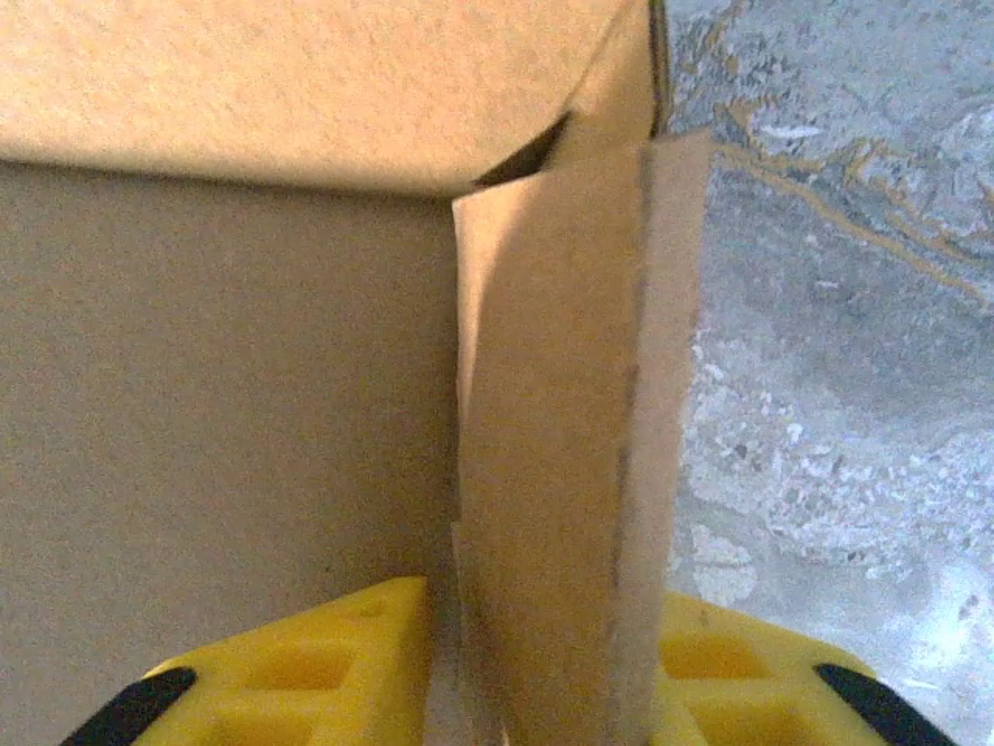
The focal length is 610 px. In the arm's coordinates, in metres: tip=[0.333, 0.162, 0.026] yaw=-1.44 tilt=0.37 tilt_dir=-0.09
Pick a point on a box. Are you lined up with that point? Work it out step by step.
Box: pixel (236, 423)
Going straight down, the gripper lands at: (506, 603)
Error right in the picture: about -0.041 m
Error up in the picture: about 0.029 m
Picture right, in the arm's axes = (cos(yaw), sin(yaw)) = (cos(-1.44), sin(-1.44)) = (0.130, -0.991)
Picture up, in the arm's axes = (-sin(yaw), cos(yaw)) = (0.991, 0.130)
Move = error right * picture right + error up * picture up = -0.041 * (0.130, -0.991) + 0.029 * (0.991, 0.130) = (0.023, 0.044) m
Target = tip + move = (0.333, 0.162) + (0.023, 0.044) = (0.356, 0.206) m
Length of the move = sqrt(0.023^2 + 0.044^2) = 0.050 m
Lined up (within 0.02 m)? 0.050 >= 0.02, so no
